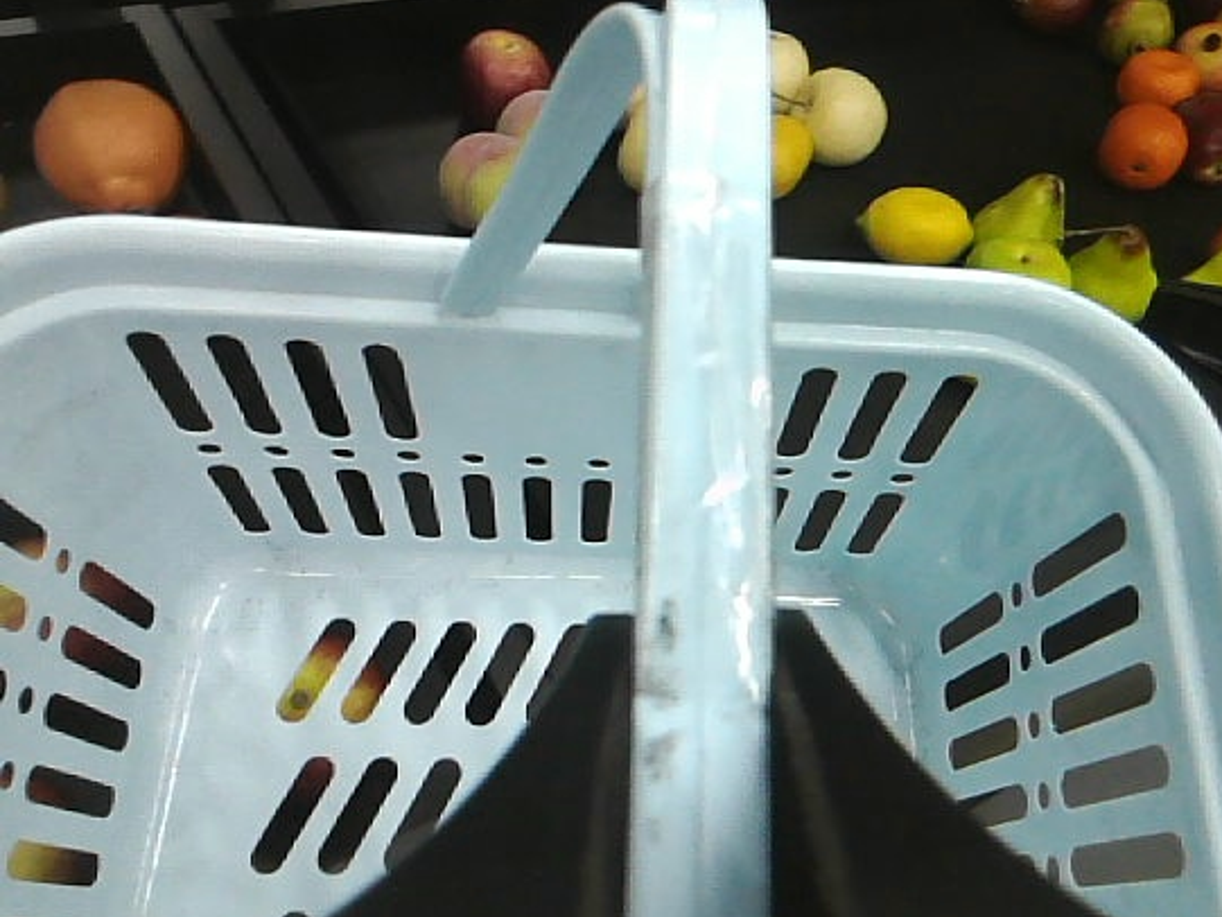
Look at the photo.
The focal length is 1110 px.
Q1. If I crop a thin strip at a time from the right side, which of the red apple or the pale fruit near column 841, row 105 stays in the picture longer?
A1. the red apple

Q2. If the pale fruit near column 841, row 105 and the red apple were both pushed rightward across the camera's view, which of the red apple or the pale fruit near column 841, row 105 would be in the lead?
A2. the pale fruit

